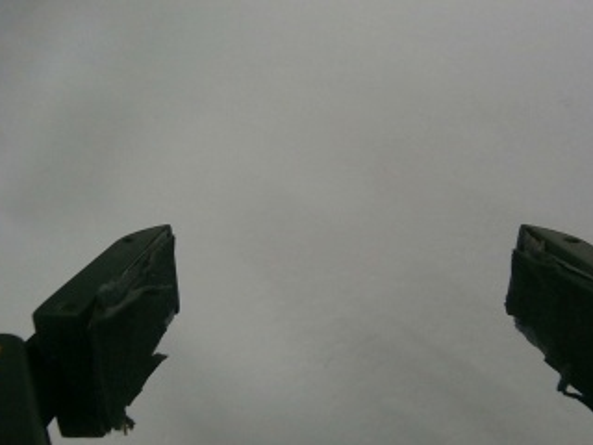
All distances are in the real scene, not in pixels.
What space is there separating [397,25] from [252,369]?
0.21 m

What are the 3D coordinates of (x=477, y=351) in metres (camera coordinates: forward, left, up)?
(0.154, -0.070, -0.050)

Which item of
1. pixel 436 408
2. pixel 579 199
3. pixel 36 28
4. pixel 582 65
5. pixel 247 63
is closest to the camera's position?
pixel 436 408

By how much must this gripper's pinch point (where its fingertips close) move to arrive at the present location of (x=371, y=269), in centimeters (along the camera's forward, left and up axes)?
(6.5, -2.1, -1.4)

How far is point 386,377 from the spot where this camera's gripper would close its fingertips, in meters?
0.07

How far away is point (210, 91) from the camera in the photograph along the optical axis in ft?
0.80

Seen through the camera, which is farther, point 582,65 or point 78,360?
point 582,65

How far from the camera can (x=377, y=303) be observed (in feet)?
0.56

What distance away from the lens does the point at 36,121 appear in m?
0.26

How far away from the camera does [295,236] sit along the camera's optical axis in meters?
0.19

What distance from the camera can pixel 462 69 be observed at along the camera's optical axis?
21.2cm

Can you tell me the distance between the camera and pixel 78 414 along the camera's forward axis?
68 mm

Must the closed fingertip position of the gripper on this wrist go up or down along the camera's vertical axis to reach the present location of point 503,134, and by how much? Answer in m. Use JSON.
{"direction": "up", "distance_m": 0.049}

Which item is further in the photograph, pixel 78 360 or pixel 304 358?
pixel 304 358

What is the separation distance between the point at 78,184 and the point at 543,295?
23.4 centimetres

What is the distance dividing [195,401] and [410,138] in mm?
157

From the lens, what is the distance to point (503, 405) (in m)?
0.14

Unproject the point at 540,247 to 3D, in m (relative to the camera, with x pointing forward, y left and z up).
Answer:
(0.081, -0.050, -0.005)

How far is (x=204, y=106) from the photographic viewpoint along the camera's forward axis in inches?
9.38

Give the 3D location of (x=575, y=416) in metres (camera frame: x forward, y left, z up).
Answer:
(0.139, -0.099, -0.068)

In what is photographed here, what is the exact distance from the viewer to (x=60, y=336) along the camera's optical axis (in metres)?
0.06

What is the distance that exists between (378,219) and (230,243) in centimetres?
7.2

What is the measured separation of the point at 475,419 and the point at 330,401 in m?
0.05

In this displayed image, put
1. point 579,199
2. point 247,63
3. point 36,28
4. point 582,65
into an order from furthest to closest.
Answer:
point 36,28 → point 247,63 → point 582,65 → point 579,199

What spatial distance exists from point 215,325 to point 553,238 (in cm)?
14.0

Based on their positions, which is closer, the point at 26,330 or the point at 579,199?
the point at 579,199

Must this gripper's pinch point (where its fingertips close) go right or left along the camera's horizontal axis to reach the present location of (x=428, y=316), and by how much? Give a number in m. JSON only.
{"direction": "right", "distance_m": 0.043}
